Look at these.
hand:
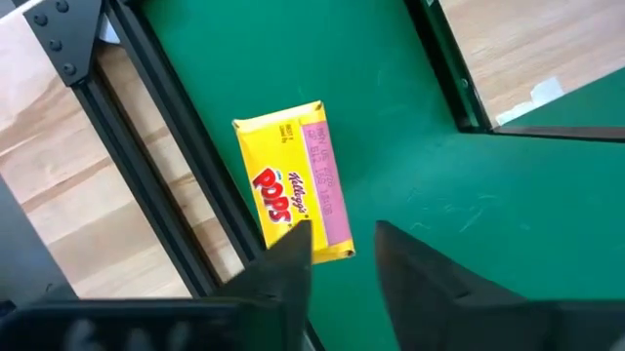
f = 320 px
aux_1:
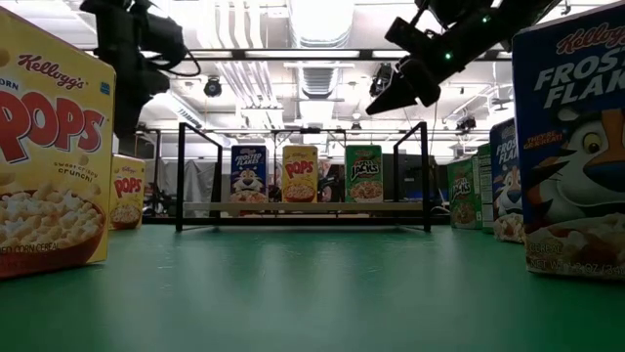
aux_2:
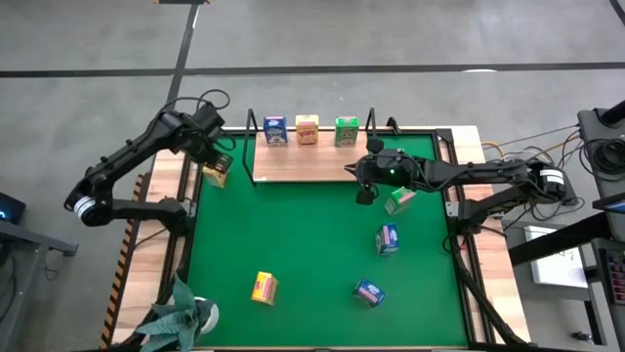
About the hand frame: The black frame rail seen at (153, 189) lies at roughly 26.0 centimetres from the camera.
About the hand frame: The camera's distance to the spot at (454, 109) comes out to 24.8 centimetres.
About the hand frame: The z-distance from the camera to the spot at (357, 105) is 25.6 centimetres.
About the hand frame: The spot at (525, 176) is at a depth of 25.7 centimetres.
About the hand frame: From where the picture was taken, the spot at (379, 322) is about 28.5 centimetres away.
